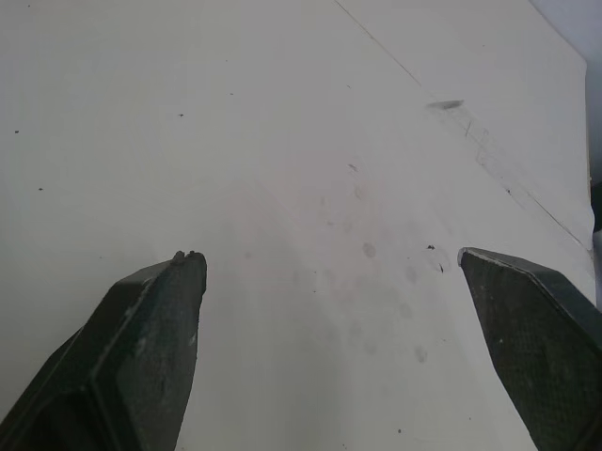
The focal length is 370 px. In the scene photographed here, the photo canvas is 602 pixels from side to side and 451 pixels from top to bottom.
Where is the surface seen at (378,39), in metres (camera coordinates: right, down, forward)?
(0.055, -0.133, 0.261)

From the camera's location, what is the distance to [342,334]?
0.138 meters

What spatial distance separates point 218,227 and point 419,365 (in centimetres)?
9.4

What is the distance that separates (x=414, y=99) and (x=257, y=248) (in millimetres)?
172

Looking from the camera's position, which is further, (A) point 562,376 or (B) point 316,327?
(B) point 316,327

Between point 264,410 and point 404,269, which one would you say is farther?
point 404,269

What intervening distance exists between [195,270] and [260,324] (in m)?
0.040

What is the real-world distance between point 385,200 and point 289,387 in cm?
10.3

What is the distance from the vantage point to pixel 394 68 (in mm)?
254

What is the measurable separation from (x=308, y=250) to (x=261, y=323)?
0.126 ft

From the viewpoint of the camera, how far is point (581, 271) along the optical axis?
259 millimetres

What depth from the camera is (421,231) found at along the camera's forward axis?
185 millimetres

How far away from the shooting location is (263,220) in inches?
5.70

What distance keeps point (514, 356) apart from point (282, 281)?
0.079m

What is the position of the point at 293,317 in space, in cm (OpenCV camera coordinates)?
(-0.3, 3.2, 13.1)

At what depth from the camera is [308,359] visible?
0.126 meters

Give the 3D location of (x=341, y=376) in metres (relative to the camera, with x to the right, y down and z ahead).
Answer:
(0.014, 0.052, 0.129)

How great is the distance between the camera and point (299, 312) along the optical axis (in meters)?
0.134

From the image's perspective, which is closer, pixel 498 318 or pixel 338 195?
pixel 498 318

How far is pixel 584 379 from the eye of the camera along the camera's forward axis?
58 mm

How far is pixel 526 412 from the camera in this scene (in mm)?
72

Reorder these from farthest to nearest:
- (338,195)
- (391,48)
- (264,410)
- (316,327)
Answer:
(391,48), (338,195), (316,327), (264,410)

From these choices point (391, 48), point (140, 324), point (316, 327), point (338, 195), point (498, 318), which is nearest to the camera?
point (140, 324)
